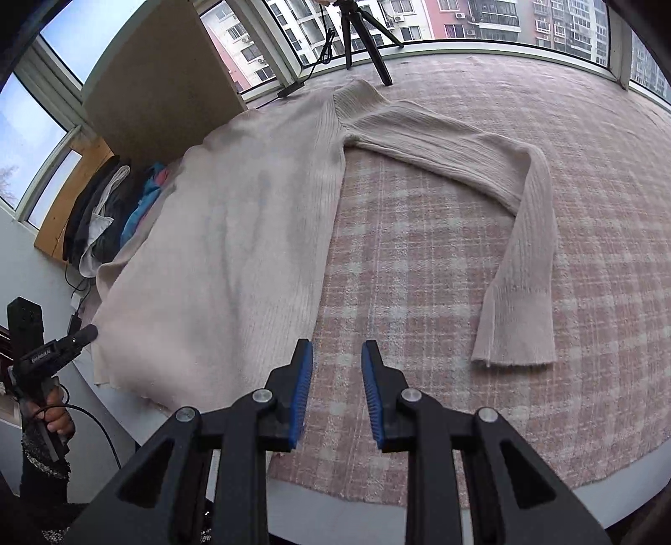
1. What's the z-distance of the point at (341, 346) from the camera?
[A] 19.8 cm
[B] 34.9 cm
[A] 19.8 cm
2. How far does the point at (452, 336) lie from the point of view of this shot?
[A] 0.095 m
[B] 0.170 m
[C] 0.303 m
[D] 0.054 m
[B] 0.170 m
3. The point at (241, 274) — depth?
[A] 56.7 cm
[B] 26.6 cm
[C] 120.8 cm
[B] 26.6 cm
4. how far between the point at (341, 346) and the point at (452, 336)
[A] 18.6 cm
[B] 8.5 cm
[B] 8.5 cm
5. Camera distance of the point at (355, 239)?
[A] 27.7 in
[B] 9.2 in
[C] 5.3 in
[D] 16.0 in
[B] 9.2 in
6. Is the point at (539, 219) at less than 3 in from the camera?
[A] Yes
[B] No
[B] No
